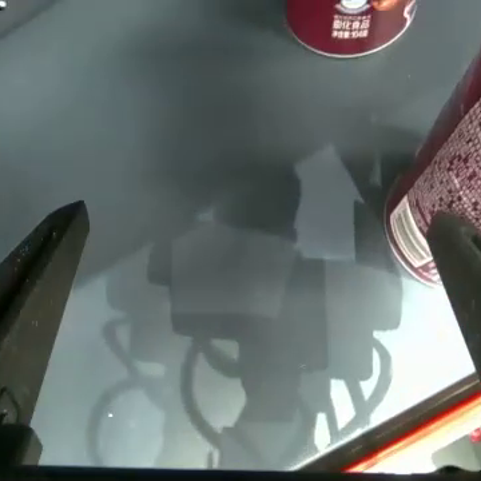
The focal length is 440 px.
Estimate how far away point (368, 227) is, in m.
0.20
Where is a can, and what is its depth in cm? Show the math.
Position in the image: (344, 28)
Edges: (290, 28), (405, 28)
Size in the image = 405 - 290 = 115 px
True size ≈ 5.5 cm
Distance = focal length * true size / size in the image = 440 * 5.5 / 115 = 21.0 cm
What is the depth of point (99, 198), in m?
0.22
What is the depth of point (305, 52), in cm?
21.9
